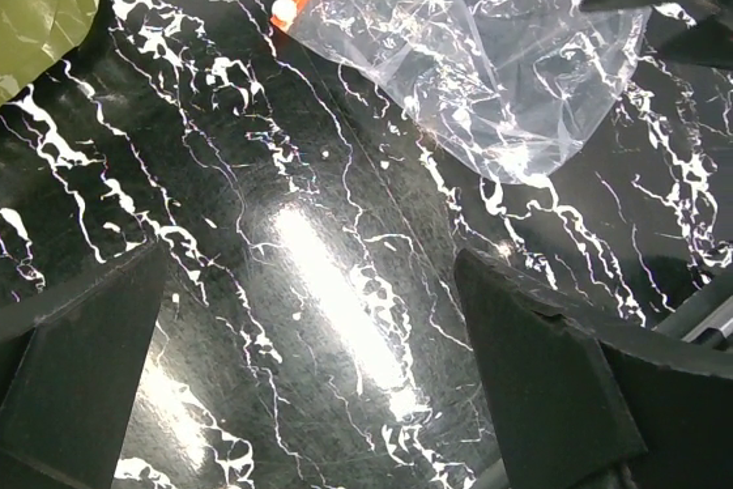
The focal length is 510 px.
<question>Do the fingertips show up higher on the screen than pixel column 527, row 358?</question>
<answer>yes</answer>
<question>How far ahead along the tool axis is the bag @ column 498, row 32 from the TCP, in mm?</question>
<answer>~306 mm</answer>
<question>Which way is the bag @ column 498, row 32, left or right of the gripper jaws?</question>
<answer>right</answer>
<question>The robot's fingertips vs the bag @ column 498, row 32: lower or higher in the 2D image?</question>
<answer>lower</answer>
